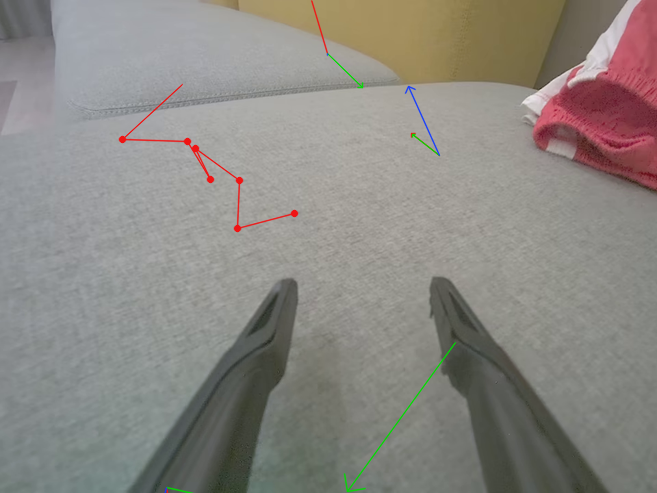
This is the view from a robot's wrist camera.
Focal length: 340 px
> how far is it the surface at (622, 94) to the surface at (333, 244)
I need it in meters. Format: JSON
{"result_m": 0.232}
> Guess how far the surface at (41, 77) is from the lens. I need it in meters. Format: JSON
{"result_m": 1.721}
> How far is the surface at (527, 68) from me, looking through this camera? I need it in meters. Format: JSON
{"result_m": 0.665}
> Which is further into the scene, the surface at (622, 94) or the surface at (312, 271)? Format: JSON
{"result": "surface at (622, 94)"}
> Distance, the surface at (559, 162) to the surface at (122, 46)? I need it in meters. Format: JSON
{"result_m": 0.672}
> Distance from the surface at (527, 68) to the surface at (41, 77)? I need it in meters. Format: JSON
{"result_m": 2.142}
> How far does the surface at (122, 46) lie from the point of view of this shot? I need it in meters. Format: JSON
{"result_m": 0.582}
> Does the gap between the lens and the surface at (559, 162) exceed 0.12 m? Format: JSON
{"result": true}
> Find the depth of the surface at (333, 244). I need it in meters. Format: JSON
{"result_m": 0.147}
